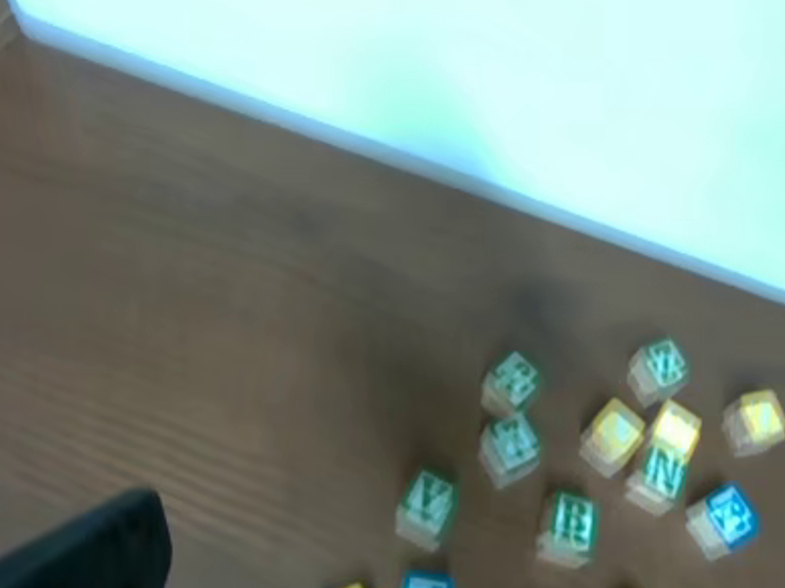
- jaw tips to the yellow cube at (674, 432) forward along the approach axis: 30.9 centimetres
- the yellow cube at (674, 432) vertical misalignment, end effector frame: down by 22.4 centimetres
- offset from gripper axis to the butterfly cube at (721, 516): right by 16.4 centimetres, then down by 25.9 centimetres
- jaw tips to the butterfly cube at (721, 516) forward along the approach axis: 26.3 centimetres
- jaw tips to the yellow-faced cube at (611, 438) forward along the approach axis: 29.8 centimetres
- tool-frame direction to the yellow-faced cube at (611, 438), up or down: down
